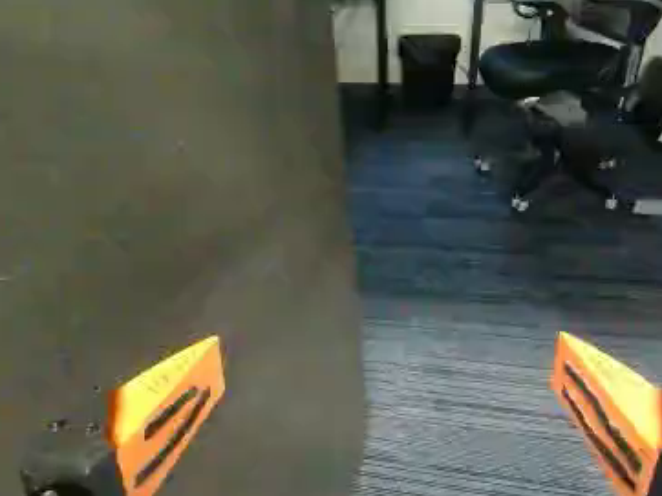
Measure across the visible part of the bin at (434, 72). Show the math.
True size ≈ 31.8 cm
Opposite edges: (401, 72), (454, 72)
Apparent size = 454 − 401 = 53 px
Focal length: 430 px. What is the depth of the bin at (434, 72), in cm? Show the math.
Distance from the camera = focal length × true size / apparent size = 430 × 31.8 / 53 = 258.0 cm
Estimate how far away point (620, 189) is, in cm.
188.9
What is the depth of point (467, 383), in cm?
114.1
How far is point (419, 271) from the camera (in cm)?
150.3
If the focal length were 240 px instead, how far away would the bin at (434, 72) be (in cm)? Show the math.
Distance from the camera = focal length × true size / apparent size = 240 × 31.8 / 53 = 144.0 cm
